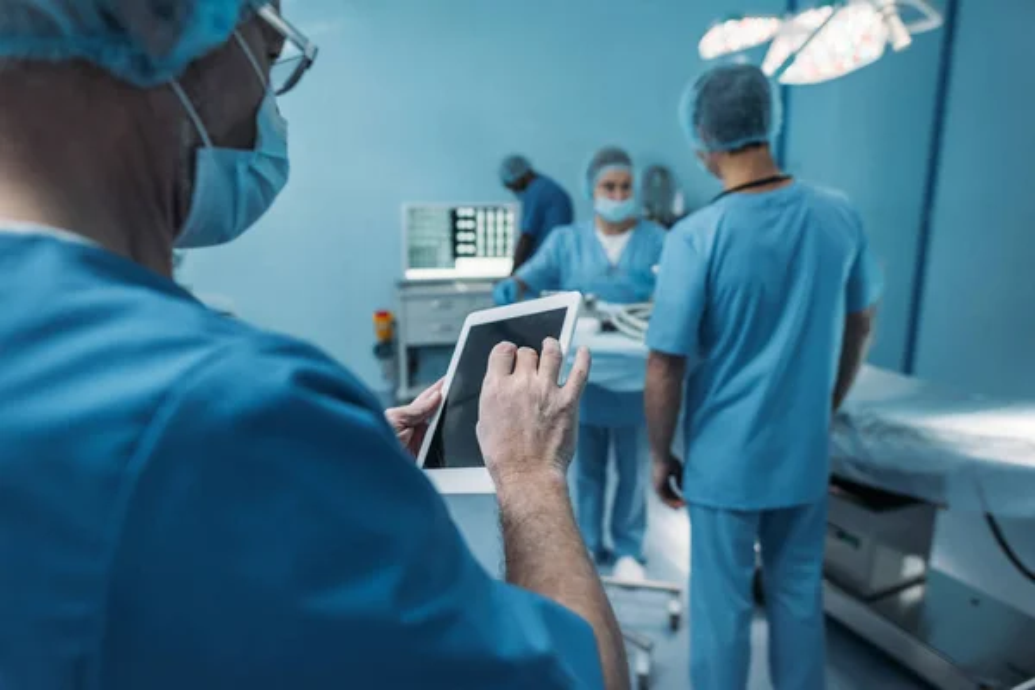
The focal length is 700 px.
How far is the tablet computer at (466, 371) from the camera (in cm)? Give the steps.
Edges: (534, 298), (464, 494)
Actual span ≈ 23.9 cm
Span in the image = √((534 - 464)² + (494 - 298)²) = 208 px
Depth = focal length · actual span / span in the image = 700 · 23.9 / 208 = 80.4 cm
